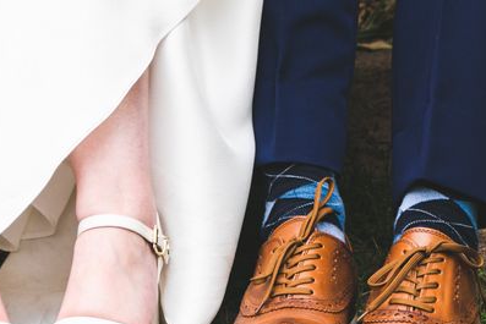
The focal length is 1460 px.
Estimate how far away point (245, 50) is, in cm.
137.2
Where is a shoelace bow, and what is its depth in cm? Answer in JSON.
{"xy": [296, 253], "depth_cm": 130.1}
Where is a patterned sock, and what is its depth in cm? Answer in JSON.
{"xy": [299, 197], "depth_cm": 136.8}
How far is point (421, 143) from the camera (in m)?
1.32
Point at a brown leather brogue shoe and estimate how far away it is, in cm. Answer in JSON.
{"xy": [294, 311], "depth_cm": 126.2}
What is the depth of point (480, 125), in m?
1.31
